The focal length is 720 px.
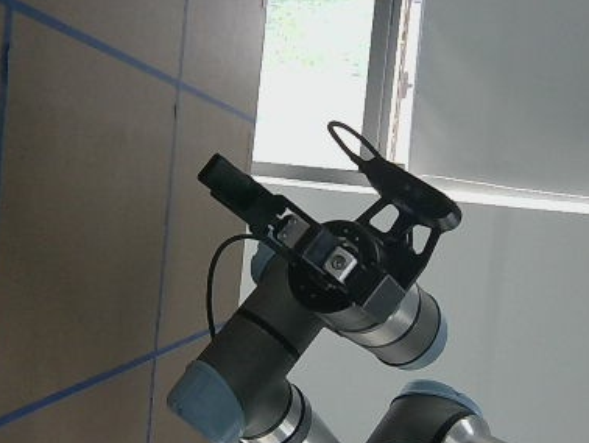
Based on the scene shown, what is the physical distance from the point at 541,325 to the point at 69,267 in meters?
1.970

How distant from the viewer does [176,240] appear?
1147 mm

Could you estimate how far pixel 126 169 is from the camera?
0.961 meters

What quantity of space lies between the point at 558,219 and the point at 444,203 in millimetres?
2031

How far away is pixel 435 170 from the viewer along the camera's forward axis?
101.71 inches

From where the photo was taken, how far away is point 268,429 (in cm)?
66.4

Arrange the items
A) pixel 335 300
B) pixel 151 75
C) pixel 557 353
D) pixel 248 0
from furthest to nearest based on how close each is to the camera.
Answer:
pixel 557 353
pixel 248 0
pixel 151 75
pixel 335 300

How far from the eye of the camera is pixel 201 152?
3.975ft

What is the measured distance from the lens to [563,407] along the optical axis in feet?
7.994

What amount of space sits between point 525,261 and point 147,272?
1730 mm

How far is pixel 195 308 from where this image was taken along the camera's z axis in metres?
1.255

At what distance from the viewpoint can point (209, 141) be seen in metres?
1.238

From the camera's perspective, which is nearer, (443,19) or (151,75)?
(151,75)

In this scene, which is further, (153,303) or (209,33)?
(209,33)

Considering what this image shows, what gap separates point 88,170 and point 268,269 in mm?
296

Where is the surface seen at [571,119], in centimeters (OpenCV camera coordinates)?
(96.4, -35.8, 246.9)

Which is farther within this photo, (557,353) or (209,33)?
(557,353)

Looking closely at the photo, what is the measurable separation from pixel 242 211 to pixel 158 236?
520mm

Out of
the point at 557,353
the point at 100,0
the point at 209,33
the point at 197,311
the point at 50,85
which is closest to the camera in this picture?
the point at 50,85

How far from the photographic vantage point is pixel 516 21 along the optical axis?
2.499 m

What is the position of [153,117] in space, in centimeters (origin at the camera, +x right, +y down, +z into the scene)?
(-19.2, -14.2, 102.3)

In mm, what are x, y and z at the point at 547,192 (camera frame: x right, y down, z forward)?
(892, -103, 2492)

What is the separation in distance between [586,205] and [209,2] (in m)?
1.757
